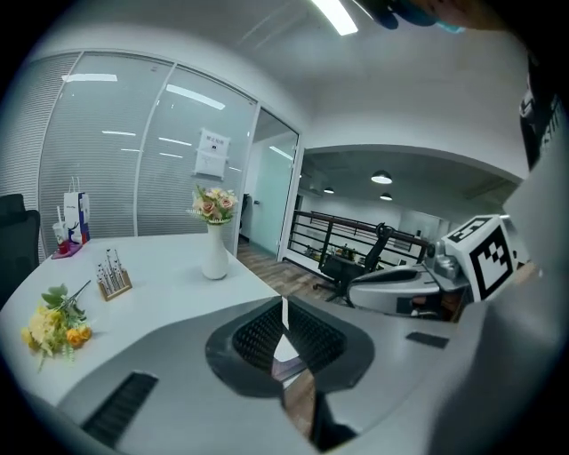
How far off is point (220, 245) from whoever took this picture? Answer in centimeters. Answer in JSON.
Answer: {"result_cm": 44.3}
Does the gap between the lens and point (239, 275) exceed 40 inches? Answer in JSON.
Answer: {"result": false}
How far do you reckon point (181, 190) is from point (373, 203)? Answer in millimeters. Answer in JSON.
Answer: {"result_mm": 6145}
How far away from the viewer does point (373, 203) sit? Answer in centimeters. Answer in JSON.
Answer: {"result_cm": 494.7}
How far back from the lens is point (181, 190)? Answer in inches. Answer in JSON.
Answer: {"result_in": 45.4}
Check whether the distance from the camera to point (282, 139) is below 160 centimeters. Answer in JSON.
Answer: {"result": false}
